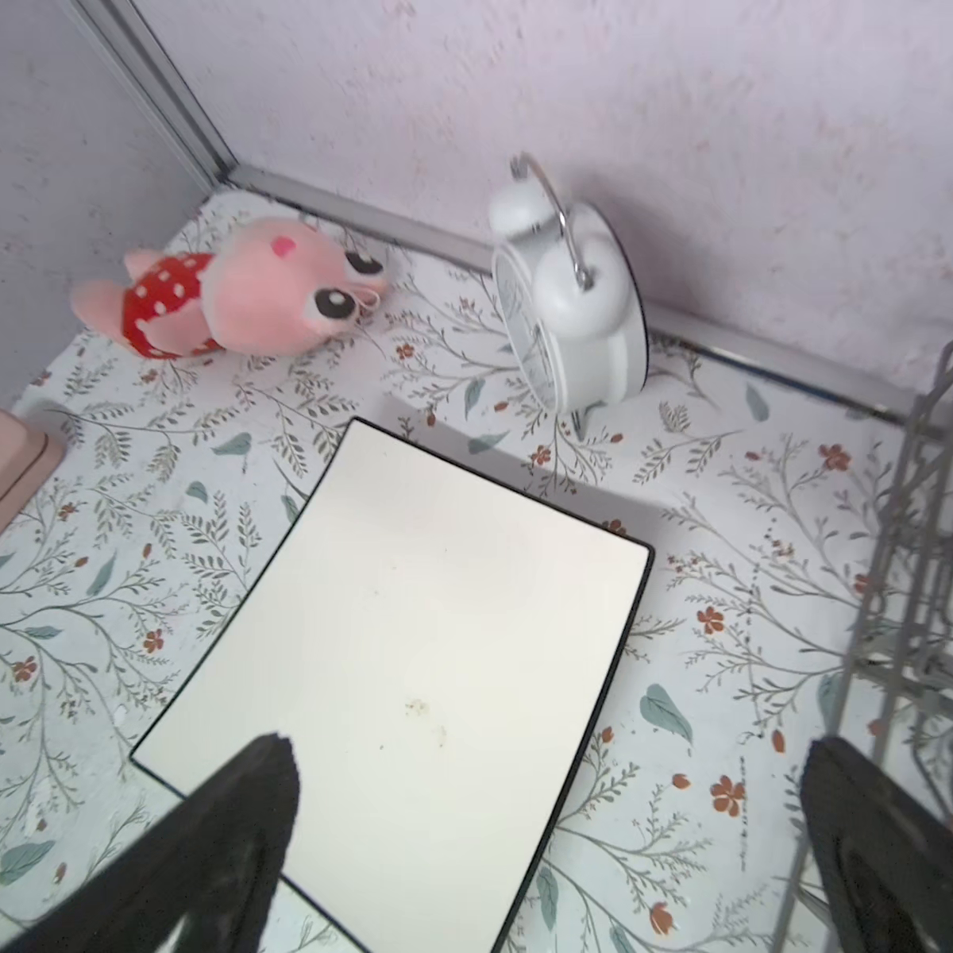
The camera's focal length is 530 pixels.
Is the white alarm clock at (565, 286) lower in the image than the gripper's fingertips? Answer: No.
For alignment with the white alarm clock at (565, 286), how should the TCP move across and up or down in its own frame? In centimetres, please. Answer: 1.0cm right / 4.3cm up.
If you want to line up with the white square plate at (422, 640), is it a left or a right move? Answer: Left.
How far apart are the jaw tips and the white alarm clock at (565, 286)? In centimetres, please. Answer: 20.7cm.
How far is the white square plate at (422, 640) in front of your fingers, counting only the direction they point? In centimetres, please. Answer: 17.4cm.
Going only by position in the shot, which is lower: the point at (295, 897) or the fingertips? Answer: The point at (295, 897).
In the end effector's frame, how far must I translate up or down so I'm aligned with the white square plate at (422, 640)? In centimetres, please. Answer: 14.0cm down.
